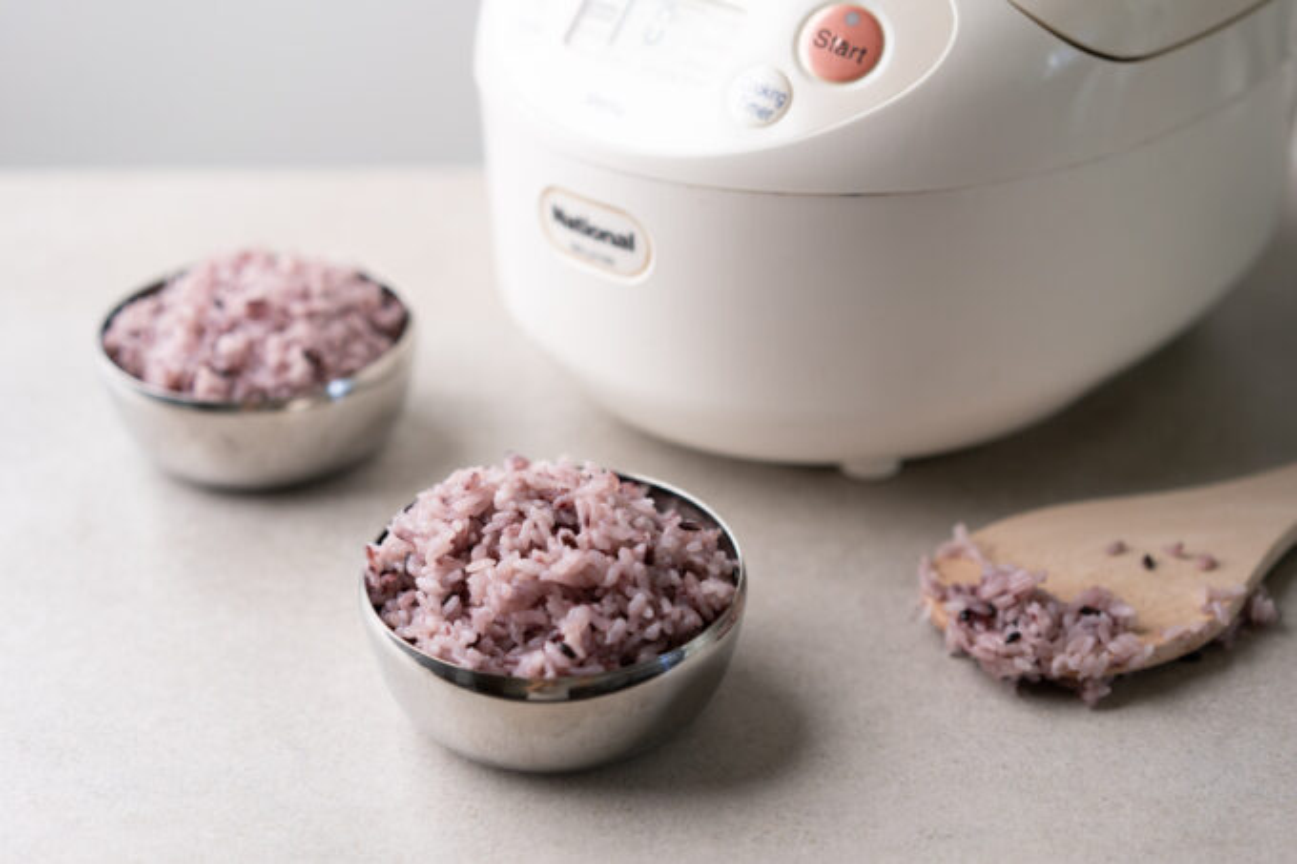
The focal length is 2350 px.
Input: What's the actual width across the small metal bowl at (563,700)? Roughly is fine.
Output: about 4 in
